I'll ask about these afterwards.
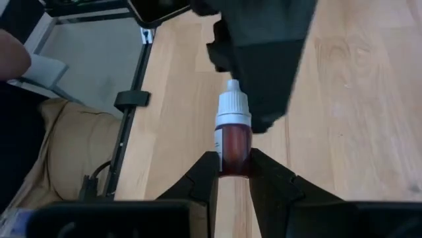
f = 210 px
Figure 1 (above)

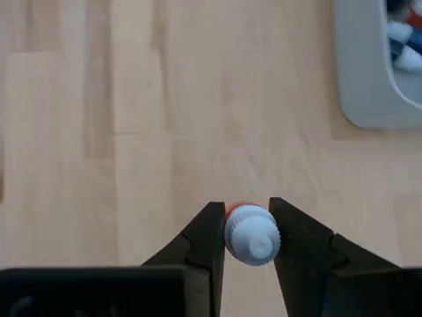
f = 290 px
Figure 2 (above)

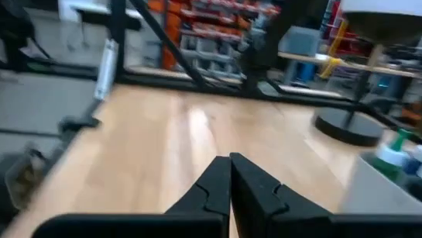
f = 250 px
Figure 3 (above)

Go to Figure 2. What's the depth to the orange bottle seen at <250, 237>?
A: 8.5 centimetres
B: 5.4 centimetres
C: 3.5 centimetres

A: 8.5 centimetres

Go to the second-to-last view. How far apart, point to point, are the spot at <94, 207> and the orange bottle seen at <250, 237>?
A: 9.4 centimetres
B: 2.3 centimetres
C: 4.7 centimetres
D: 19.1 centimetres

D: 19.1 centimetres

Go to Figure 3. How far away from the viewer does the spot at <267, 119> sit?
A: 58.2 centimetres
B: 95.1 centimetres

A: 58.2 centimetres

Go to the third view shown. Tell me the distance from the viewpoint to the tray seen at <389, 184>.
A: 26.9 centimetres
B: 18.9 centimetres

A: 26.9 centimetres

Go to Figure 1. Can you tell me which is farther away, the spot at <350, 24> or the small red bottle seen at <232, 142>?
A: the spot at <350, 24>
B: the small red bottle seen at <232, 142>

A: the spot at <350, 24>

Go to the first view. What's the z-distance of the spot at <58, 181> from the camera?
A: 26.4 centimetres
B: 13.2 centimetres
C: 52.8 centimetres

C: 52.8 centimetres

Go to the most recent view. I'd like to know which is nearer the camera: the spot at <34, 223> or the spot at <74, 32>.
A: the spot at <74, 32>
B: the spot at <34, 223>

B: the spot at <34, 223>

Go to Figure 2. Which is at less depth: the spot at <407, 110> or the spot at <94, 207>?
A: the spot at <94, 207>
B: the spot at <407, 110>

B: the spot at <407, 110>

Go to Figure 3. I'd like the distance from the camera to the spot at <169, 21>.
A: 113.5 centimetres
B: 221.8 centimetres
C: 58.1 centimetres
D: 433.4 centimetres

B: 221.8 centimetres

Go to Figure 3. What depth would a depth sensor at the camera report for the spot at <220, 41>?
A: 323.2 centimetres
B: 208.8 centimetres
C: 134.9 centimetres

B: 208.8 centimetres

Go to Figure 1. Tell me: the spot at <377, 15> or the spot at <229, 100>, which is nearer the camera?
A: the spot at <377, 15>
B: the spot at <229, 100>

B: the spot at <229, 100>

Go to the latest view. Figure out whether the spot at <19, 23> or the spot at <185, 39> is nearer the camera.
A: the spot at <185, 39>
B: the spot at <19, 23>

B: the spot at <19, 23>

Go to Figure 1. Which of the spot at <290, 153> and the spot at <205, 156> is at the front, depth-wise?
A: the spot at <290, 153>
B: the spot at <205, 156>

B: the spot at <205, 156>

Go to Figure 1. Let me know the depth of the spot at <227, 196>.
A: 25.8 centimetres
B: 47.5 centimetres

A: 25.8 centimetres

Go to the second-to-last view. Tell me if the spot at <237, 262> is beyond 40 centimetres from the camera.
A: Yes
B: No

B: No

